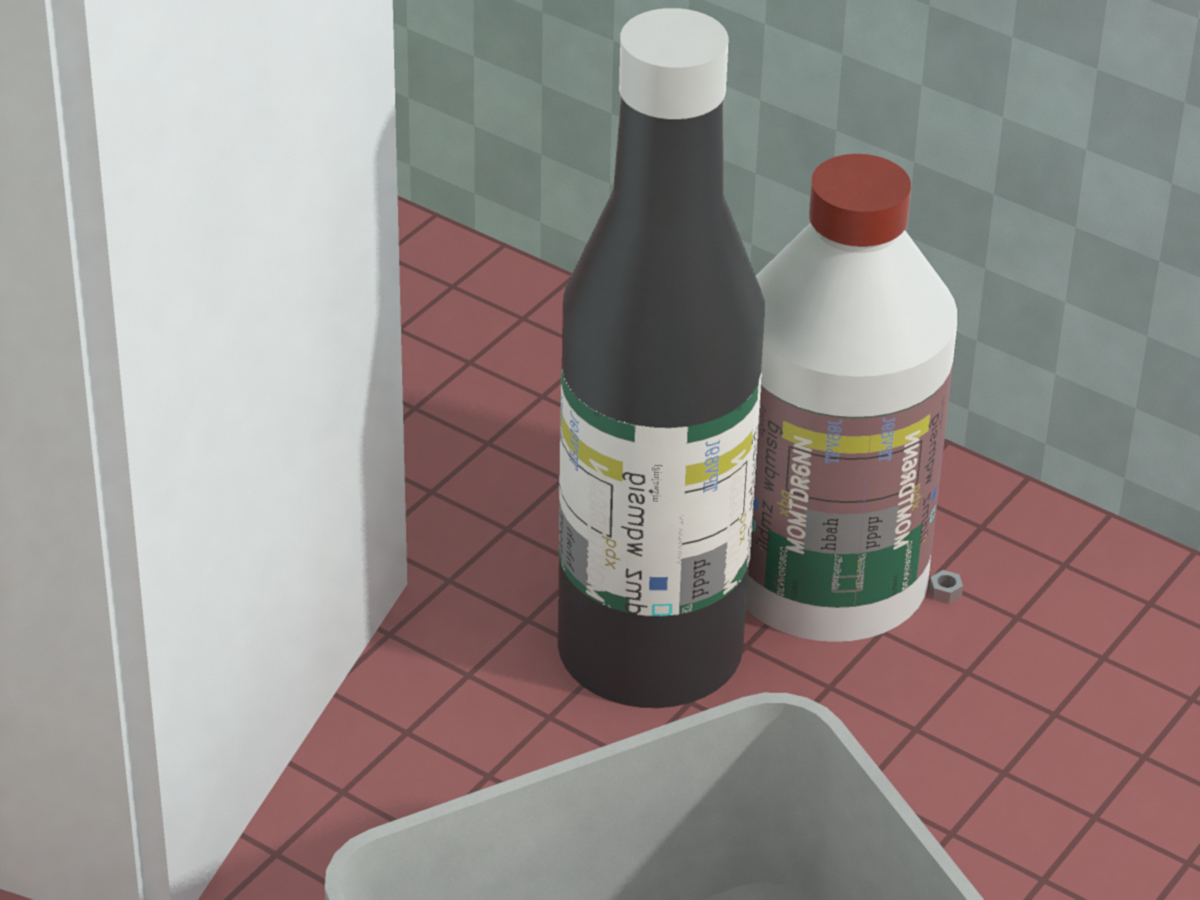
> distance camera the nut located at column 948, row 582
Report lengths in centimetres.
about 108.5 cm
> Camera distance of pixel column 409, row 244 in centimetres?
about 122.5 cm
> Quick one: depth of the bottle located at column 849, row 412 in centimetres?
about 100.3 cm
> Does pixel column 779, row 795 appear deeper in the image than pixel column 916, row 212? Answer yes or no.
no
